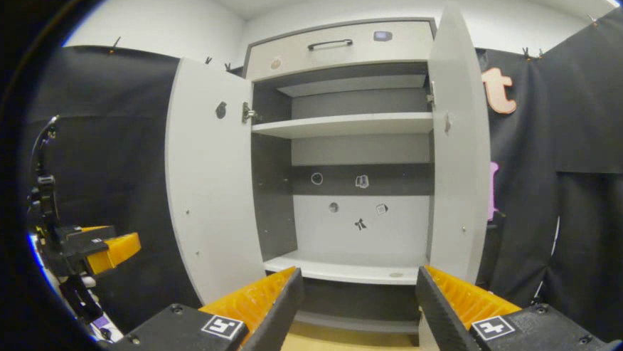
Question: Depth reading at the spot at pixel (176, 142), in m? Just the number.
Answer: 0.402

Question: Farther one, the spot at pixel (465, 62) or the spot at pixel (253, 226)?
Answer: spot at pixel (253, 226)

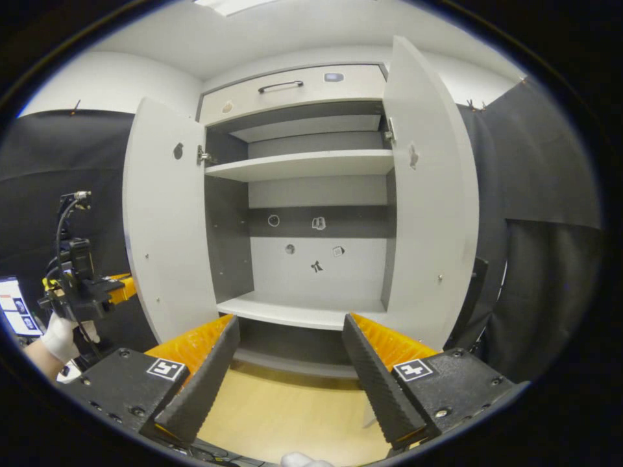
Question: Depth reading at the grey shoe cabinet at (302, 166), in m? Just the number.
Answer: 0.505

Question: Farther one, the dark handle at (281, 85) or the spot at pixel (234, 189)?
Answer: spot at pixel (234, 189)

